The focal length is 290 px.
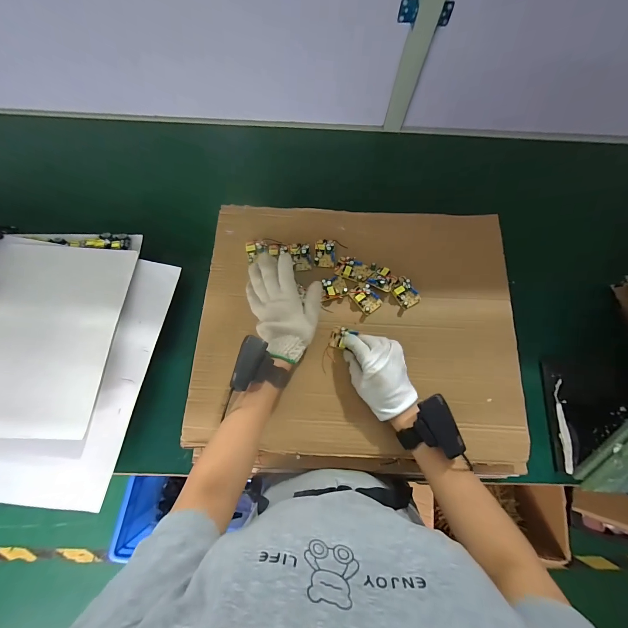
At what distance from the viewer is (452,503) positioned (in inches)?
13.51

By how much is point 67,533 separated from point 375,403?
1.35 meters

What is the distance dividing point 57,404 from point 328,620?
0.49 m

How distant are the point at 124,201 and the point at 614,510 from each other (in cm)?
170.5

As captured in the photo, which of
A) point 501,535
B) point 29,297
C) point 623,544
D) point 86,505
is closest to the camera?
point 501,535

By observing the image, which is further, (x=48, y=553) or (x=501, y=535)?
(x=48, y=553)

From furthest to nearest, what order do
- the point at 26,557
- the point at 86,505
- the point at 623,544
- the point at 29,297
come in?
the point at 623,544
the point at 26,557
the point at 29,297
the point at 86,505

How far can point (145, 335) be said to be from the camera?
0.51 metres

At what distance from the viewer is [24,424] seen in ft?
1.42

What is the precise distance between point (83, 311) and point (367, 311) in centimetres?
48.2

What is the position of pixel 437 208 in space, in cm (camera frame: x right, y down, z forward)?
(33.5, -28.7, 77.9)

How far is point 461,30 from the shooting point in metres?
1.05

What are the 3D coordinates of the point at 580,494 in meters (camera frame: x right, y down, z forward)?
(0.850, 0.575, 0.916)

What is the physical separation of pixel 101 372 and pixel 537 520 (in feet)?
4.49

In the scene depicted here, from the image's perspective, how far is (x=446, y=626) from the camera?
0.18 meters

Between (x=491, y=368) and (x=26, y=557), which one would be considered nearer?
(x=491, y=368)

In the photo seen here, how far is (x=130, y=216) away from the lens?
88.2 cm

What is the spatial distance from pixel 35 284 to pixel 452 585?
2.271 feet

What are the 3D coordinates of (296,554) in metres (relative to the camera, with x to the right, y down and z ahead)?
(-0.014, 0.192, 0.229)

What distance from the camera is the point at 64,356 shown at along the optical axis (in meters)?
0.47

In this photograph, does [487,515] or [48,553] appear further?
[48,553]

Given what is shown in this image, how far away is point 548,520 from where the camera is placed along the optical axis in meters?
0.96

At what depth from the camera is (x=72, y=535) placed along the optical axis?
104.8 cm
